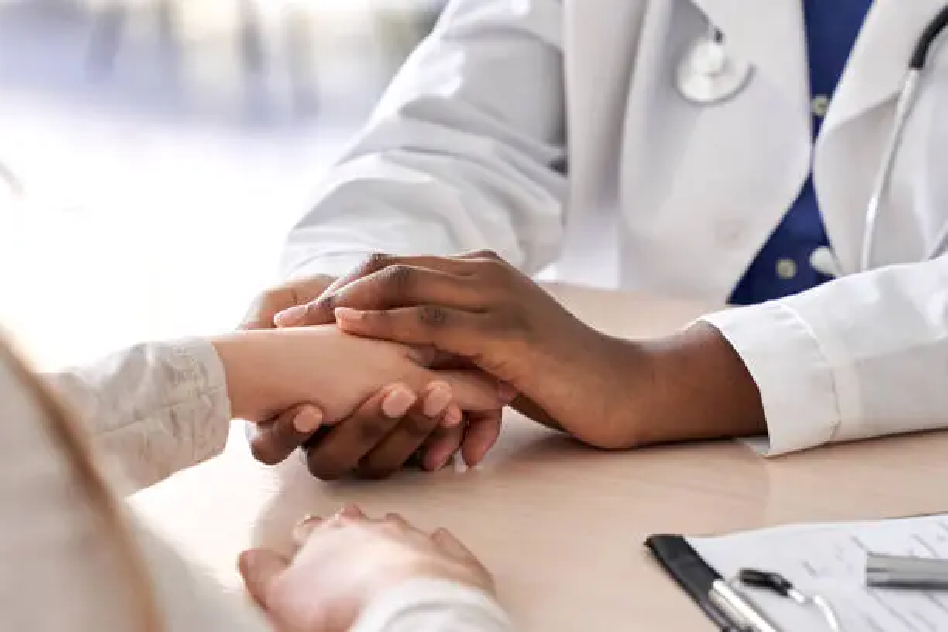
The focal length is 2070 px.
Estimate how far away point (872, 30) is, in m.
1.412
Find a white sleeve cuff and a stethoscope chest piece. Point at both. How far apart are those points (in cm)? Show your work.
White sleeve cuff: at (784, 375), depth ≈ 115.2 cm
Stethoscope chest piece: at (710, 73), depth ≈ 149.5 cm
Offset across the image ≈ 20.8 cm
Depth offset = 149.5 - 115.2 = 34.3 cm
Distance = √(offset across the image² + depth offset²) = √(20.8² + 34.3²) = 40.1 cm
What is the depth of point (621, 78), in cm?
153.6
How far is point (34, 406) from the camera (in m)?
0.761
